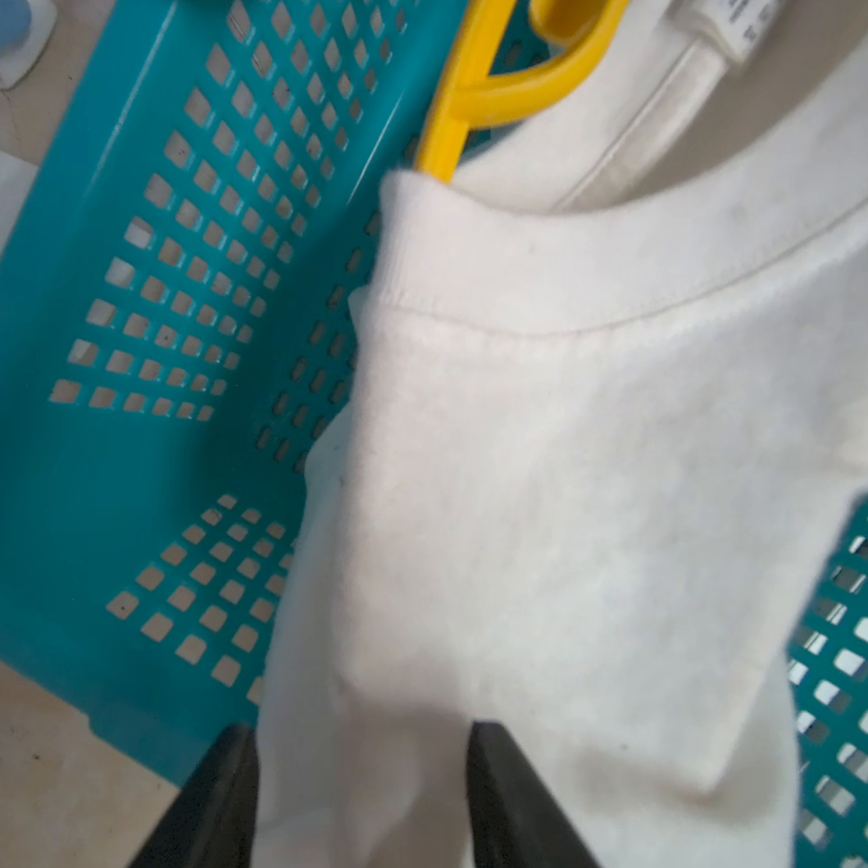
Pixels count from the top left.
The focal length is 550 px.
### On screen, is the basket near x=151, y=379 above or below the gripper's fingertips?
Above

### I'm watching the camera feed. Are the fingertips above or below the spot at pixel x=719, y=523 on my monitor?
Below

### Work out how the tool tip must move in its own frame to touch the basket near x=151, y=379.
Left 63 millimetres, then up 28 millimetres, then forward 94 millimetres

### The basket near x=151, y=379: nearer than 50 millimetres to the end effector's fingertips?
No

